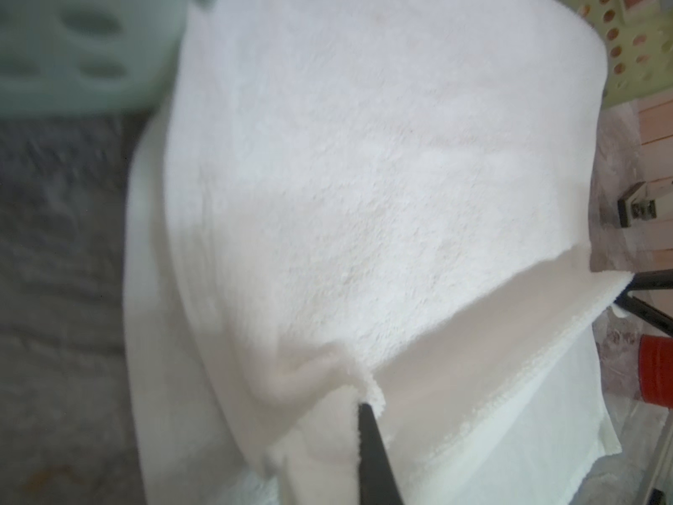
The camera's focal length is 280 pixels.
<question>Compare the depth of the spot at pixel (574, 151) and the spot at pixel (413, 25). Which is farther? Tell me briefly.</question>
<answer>The spot at pixel (574, 151), I'd say.</answer>
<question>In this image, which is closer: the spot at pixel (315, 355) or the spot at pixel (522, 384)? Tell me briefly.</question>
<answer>The spot at pixel (315, 355), by the look of it.</answer>
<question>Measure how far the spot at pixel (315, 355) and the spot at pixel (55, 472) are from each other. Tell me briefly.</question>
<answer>Roughly 0.071 m.</answer>
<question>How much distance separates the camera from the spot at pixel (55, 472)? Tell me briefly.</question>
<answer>It's roughly 0.076 m from the lens.</answer>
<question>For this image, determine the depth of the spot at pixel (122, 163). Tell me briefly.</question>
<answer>Close to 0.087 m.</answer>
